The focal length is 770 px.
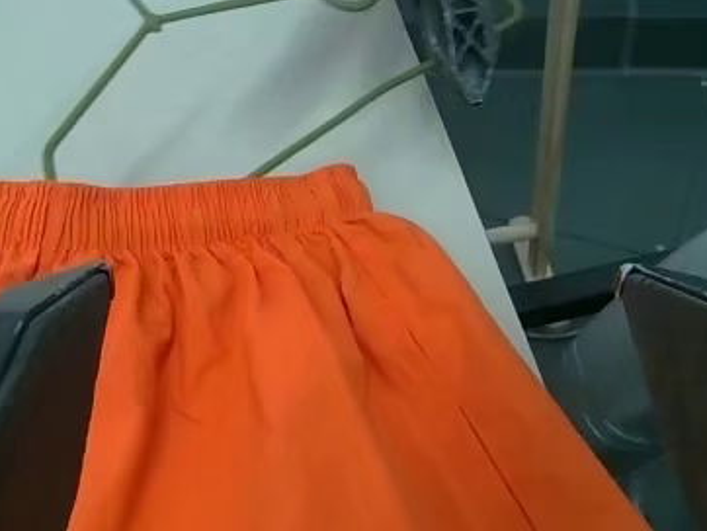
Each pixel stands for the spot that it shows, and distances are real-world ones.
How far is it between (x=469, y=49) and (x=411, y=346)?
16.2 centimetres

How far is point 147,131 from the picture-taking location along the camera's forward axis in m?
0.404

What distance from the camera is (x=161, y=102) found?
41.8 centimetres

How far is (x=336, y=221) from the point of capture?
1.057ft

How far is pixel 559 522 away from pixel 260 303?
131 millimetres

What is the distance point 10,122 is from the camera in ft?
1.399

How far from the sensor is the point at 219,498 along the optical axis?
0.818ft

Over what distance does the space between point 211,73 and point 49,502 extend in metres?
0.378

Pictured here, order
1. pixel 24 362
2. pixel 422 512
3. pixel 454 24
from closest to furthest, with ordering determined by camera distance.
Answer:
pixel 24 362 → pixel 422 512 → pixel 454 24

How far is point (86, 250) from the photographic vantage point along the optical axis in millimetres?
319

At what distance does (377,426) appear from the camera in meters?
0.263

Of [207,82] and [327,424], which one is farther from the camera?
[207,82]

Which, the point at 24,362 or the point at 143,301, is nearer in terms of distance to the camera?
the point at 24,362

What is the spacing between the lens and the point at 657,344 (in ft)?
0.336

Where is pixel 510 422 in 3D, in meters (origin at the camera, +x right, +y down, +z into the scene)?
(0.051, 0.052, 0.261)

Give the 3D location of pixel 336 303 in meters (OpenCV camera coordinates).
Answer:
(-0.007, 0.014, 0.293)

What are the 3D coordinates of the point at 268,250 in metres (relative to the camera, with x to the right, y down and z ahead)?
(-0.035, -0.006, 0.314)

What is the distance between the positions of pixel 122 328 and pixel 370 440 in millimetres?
102

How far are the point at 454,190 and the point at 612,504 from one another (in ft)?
0.493

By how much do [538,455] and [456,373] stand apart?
1.58 inches

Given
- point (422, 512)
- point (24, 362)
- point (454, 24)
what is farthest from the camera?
point (454, 24)

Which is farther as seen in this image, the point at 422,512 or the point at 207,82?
the point at 207,82

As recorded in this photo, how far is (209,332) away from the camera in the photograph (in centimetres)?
29.1
